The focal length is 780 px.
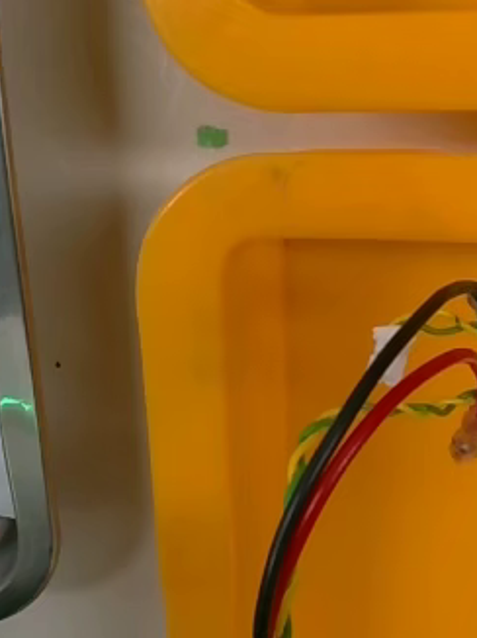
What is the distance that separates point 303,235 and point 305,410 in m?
0.09

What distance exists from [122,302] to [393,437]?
0.09 metres

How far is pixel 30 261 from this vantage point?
0.23 m

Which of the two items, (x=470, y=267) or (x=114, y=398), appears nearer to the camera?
(x=470, y=267)

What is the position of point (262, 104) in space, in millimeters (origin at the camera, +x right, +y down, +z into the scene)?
(4, -36, 134)

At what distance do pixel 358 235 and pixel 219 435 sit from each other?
0.159ft

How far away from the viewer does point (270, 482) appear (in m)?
0.21

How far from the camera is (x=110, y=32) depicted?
7.96 inches

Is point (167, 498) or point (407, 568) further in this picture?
point (407, 568)

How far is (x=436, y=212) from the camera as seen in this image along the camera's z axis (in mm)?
133

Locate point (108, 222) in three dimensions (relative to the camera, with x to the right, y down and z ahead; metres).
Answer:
(-0.036, -0.026, 0.217)

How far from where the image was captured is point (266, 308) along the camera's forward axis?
0.20 meters

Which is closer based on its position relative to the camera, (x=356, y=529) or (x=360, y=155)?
(x=360, y=155)

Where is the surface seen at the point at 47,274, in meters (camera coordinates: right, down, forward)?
(-0.054, -0.012, 0.225)

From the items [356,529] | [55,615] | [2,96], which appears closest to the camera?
[2,96]

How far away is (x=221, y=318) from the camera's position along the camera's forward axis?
14.8 centimetres

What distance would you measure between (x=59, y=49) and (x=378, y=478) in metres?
0.15

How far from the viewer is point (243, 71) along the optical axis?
0.436 ft

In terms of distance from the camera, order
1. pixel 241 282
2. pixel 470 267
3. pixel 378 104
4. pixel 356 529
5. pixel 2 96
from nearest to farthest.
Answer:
pixel 378 104 < pixel 241 282 < pixel 2 96 < pixel 470 267 < pixel 356 529

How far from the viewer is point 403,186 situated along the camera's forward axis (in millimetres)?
133

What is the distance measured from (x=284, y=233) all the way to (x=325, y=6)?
77 mm

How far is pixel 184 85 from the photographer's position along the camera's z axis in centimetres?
20.3

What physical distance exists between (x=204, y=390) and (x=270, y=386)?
0.06m
